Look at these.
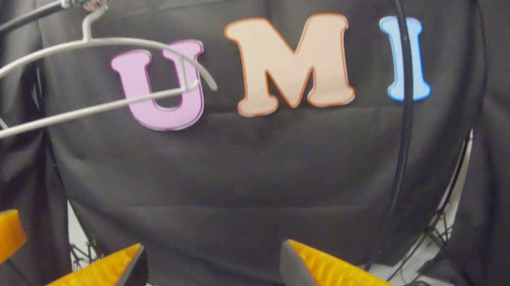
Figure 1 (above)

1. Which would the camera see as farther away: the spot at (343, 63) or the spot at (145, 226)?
The spot at (145, 226).
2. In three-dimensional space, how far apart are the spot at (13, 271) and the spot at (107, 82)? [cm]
93.4 centimetres.
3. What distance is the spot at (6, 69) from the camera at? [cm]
15.3 centimetres.
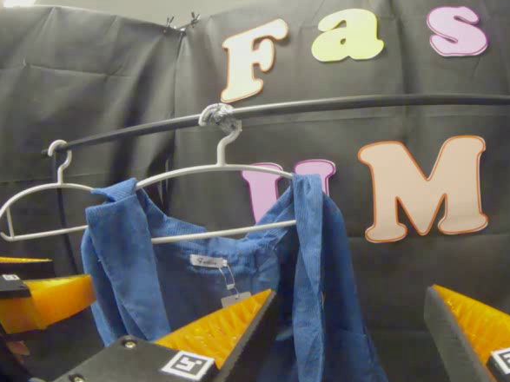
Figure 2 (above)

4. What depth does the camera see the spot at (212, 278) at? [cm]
34.4 centimetres.
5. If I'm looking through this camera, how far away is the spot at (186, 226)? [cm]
36.1 centimetres.
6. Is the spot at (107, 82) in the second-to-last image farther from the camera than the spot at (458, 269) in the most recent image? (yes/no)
Yes.
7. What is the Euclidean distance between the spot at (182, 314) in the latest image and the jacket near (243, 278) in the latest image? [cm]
10.3 centimetres.
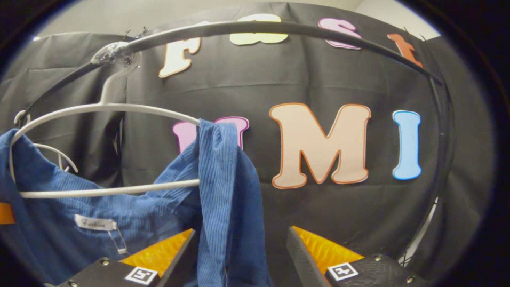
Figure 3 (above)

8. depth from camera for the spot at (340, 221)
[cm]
51.8 centimetres.
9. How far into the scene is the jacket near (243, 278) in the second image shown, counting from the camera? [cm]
36.2 centimetres.
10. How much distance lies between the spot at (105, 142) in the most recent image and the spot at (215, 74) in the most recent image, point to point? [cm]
59.6 centimetres.
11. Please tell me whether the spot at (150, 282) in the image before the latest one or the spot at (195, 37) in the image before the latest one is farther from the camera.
The spot at (195, 37) in the image before the latest one.
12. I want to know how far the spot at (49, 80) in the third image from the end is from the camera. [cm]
69.1 centimetres.
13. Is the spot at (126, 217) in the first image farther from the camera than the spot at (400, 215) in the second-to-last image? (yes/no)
Yes.
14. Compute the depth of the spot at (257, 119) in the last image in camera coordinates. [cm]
54.8 centimetres.
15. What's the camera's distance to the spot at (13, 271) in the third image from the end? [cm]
51.3 centimetres.
